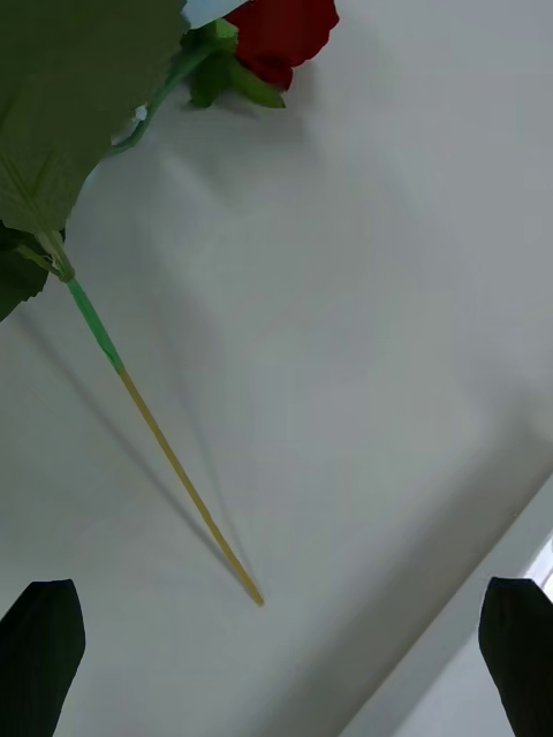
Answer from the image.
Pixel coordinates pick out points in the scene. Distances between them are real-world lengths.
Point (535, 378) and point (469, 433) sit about 0.050 m from each other.
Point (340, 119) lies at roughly 0.246 m from the camera.
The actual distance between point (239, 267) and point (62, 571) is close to 0.163 m.
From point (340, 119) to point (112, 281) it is 0.151 m.
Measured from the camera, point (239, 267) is 0.227 m away.
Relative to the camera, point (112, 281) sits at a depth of 0.217 m.
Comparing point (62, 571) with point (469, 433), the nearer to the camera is point (62, 571).
